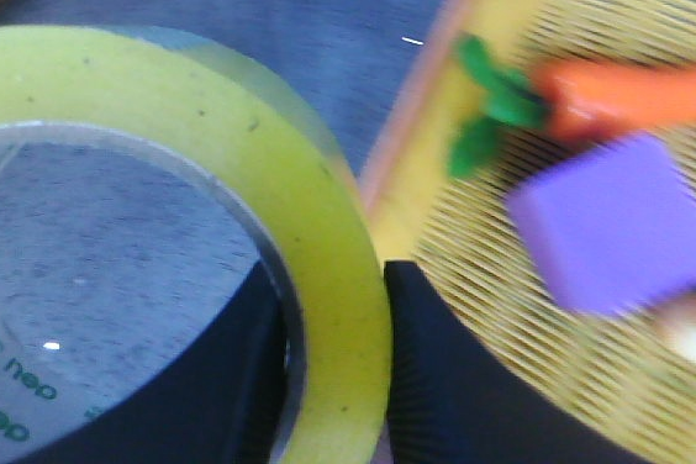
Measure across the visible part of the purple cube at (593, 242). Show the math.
Real size ≈ 7.7 cm
Endpoints: (539, 270), (692, 193)
Size in the image = √((692 - 539)² + (270 - 193)²) = 171 px
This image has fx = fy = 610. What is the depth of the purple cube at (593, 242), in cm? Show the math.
Distance = focal length × real size / size in the image = 610 × 7.7 / 171 = 27.5 cm
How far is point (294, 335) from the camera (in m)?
0.093
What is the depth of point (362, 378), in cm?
9.5
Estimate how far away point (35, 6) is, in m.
0.362
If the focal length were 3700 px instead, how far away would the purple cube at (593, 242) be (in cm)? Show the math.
Distance = focal length × real size / size in the image = 3700 × 7.7 / 171 = 166.6 cm
